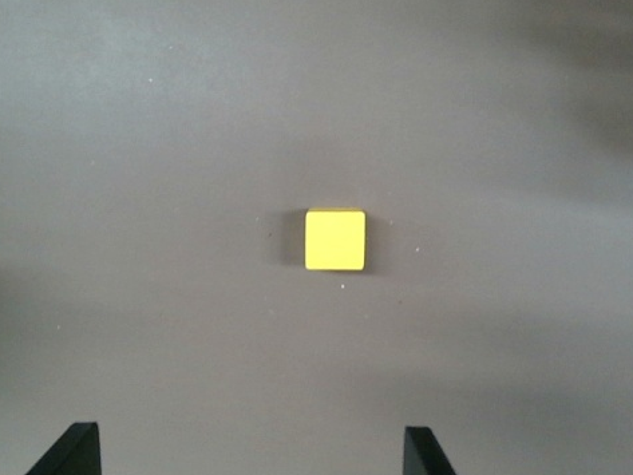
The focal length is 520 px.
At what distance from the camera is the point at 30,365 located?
51.4cm

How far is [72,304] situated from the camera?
0.504 m

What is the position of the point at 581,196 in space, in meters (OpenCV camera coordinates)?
(0.238, -0.037, 0.476)

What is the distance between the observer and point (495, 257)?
0.486 meters

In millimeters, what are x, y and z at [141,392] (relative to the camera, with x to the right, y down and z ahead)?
(-179, 158, 514)

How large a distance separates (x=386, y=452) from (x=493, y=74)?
0.372m

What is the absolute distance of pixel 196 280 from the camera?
497 millimetres

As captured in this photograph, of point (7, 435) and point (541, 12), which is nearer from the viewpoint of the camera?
point (541, 12)

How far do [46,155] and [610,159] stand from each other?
52.0 cm

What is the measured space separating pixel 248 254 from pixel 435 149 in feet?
0.650

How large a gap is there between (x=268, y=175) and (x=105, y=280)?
192 millimetres

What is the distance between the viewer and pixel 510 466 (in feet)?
1.681

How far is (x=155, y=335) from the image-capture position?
506 millimetres

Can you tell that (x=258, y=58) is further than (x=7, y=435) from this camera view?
No

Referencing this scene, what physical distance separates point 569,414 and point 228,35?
1.572ft

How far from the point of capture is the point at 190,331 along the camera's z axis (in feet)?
1.653

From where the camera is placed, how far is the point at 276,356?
0.505 m

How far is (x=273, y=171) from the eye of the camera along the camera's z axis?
0.481 m

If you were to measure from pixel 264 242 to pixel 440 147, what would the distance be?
183 millimetres

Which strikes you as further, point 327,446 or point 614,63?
point 327,446

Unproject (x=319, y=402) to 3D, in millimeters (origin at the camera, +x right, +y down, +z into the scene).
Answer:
(2, 163, 510)
